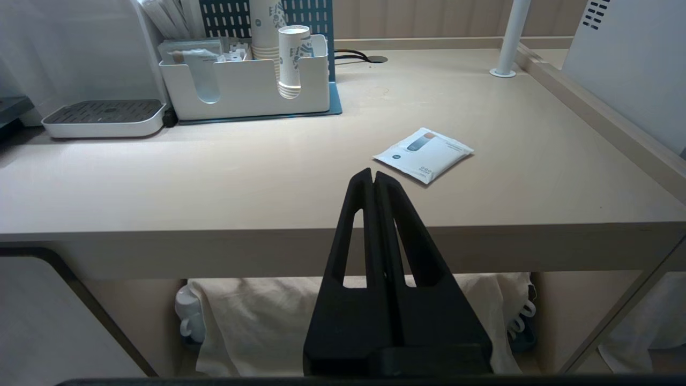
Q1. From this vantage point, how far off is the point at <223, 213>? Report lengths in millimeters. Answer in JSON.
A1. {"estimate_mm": 439}

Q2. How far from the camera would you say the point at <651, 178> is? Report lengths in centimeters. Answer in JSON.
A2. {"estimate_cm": 47.8}

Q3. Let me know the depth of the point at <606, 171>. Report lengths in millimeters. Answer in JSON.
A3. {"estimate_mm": 493}

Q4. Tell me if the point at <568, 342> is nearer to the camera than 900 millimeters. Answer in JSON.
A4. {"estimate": true}

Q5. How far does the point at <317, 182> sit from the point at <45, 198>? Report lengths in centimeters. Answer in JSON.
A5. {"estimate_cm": 37.0}

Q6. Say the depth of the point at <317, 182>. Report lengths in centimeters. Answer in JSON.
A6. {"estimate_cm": 48.6}

